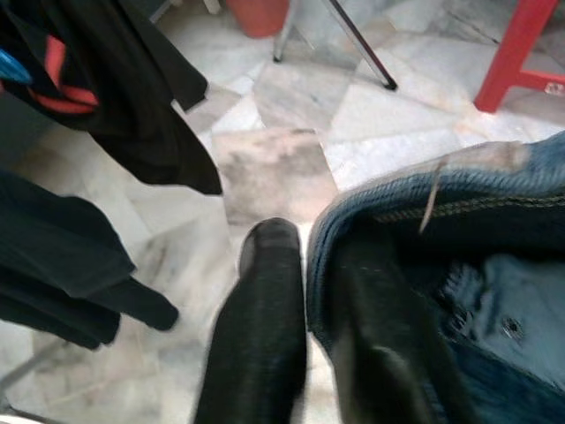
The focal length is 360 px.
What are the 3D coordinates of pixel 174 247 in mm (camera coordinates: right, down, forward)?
(-277, 96, 919)

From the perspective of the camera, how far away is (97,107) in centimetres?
44.2

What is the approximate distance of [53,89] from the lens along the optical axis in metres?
0.408

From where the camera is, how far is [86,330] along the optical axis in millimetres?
609

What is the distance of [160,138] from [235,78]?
0.662m

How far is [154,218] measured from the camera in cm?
97.1

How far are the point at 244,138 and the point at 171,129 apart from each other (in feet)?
1.552

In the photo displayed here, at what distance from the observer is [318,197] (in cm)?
86.3

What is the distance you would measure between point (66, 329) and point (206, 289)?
308 millimetres

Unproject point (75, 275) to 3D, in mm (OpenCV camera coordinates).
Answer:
(-253, 79, 436)

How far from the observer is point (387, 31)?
1.036 meters

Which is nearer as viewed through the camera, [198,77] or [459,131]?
[198,77]

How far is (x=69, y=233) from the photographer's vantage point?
407 millimetres

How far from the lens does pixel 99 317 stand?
2.026 feet

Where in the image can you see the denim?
(477,266)

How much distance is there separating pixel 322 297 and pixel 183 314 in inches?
33.07

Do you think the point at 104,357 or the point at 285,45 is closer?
the point at 104,357

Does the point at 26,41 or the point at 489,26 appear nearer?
the point at 26,41
